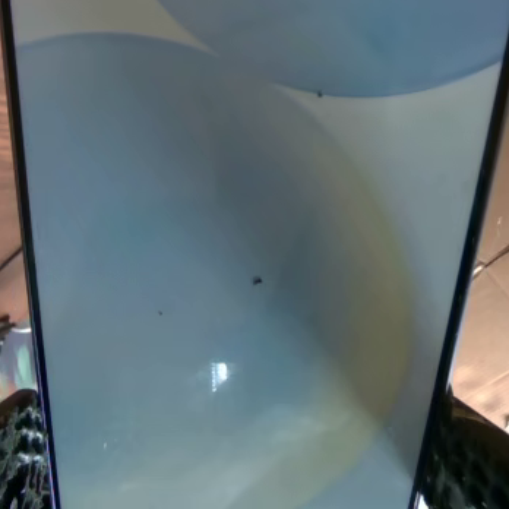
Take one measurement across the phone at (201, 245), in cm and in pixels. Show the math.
Physical span ~ 7.4 cm
Edge pixels: (24, 245), (476, 245)
Apparent span = 476 - 24 = 452 px
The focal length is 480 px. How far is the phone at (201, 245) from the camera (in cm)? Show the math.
Depth = focal length * physical span / apparent span = 480 * 7.4 / 452 = 7.9 cm
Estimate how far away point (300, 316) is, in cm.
8.1
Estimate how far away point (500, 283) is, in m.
0.87
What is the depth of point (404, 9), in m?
0.07
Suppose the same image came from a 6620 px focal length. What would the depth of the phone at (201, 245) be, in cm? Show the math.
Depth = focal length * physical span / apparent span = 6620 * 7.4 / 452 = 108.4 cm
